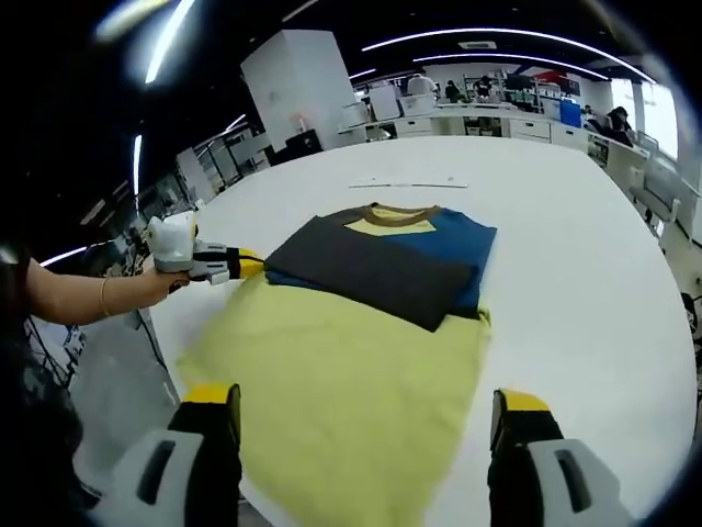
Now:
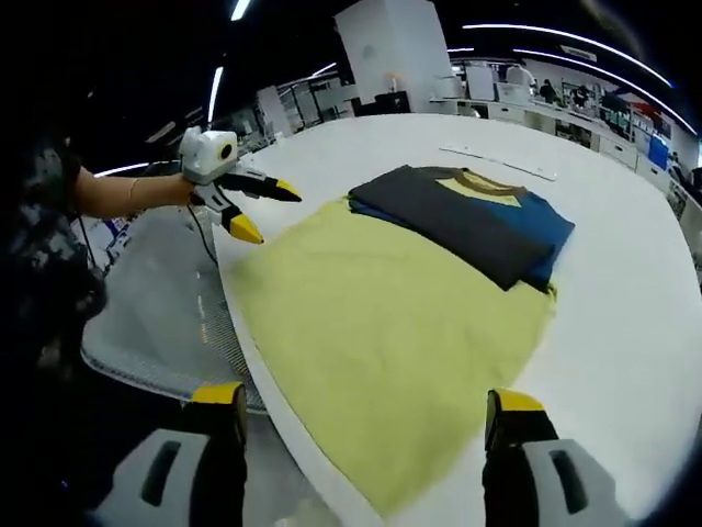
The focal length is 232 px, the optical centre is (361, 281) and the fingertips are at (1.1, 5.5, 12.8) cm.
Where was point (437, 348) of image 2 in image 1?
[375, 413]
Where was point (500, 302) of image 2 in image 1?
[430, 345]
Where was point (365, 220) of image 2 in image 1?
[284, 291]
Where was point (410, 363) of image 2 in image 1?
[355, 434]
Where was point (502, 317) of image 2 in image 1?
[436, 361]
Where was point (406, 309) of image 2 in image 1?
[337, 380]
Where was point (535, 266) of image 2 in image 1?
[461, 294]
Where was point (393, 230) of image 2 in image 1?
[311, 295]
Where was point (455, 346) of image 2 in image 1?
[393, 406]
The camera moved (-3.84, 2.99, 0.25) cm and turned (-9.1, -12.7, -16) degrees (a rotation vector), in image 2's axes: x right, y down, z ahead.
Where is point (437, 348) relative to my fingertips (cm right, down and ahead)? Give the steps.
In image 1: (375, 413)
Lens distortion: too large to triangulate
Depth by eye ≈ 17.5 cm
Right of the camera ≈ 6.1 cm
Down from the camera ≈ 5.4 cm
From the fingertips = (right, down, depth) - fingertips = (6.1, 5.4, 17.5) - (1.1, 5.5, 12.8) = (5.0, -0.1, 4.7) cm
Between the fingers? no
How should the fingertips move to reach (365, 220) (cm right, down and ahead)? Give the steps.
In image 1: (284, 291)
Lens distortion: too large to triangulate
Depth by eye ≈ 32.9 cm
Right of the camera ≈ 0.6 cm
Down from the camera ≈ -9.0 cm
From the fingertips = (right, down, depth) - fingertips = (0.6, -9.0, 32.9) - (1.1, 5.5, 12.8) = (-0.5, -14.5, 20.1) cm
Between the fingers? no
